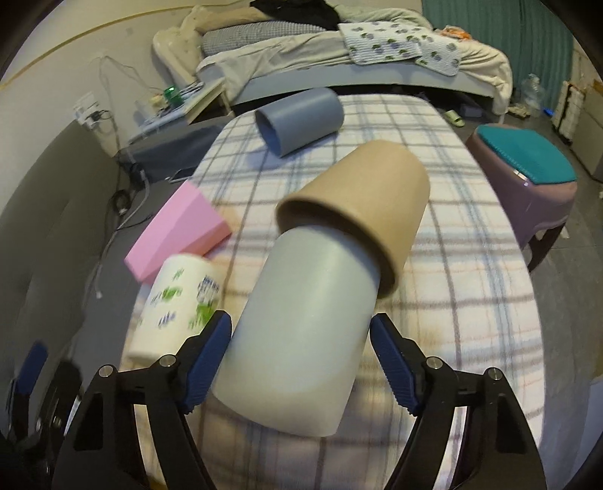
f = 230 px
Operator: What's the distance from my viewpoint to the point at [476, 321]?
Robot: 13.1 cm.
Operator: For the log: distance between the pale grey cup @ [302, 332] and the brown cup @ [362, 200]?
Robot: 6.6 cm.
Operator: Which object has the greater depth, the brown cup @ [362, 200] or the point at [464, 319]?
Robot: The point at [464, 319].
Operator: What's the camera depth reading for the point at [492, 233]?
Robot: 16.2 cm.
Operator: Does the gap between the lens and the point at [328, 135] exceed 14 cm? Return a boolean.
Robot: True
